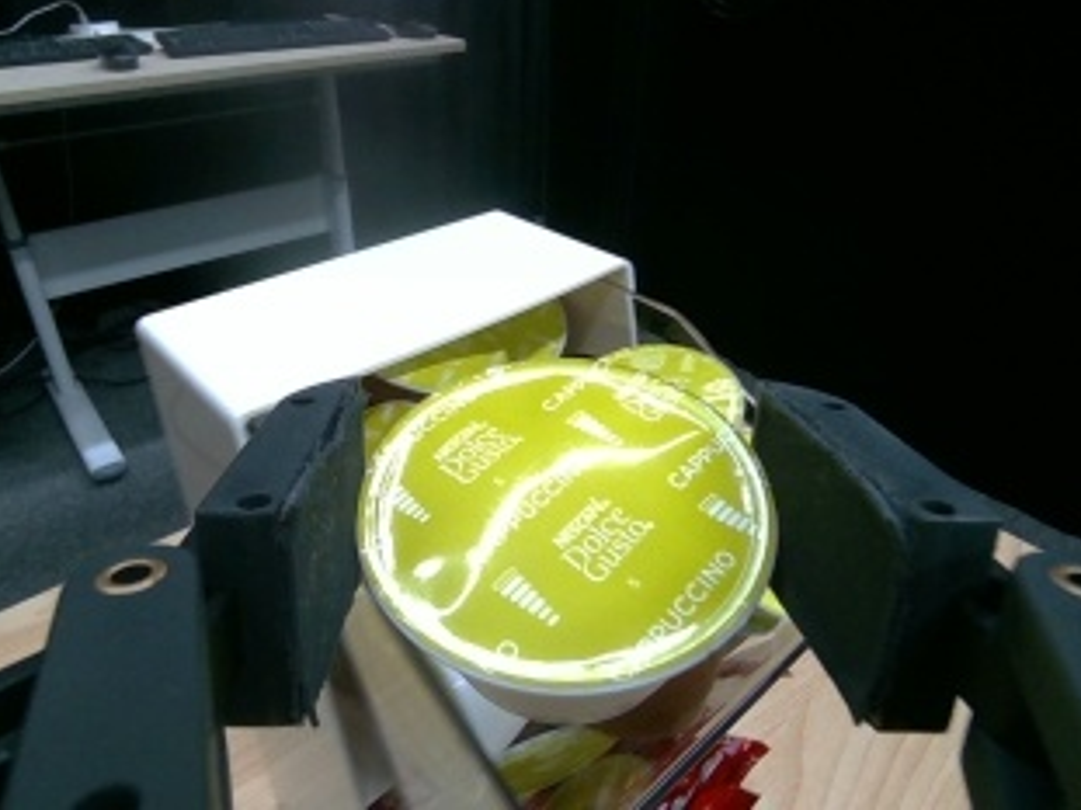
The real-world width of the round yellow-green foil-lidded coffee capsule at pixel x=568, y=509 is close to 5 centimetres.
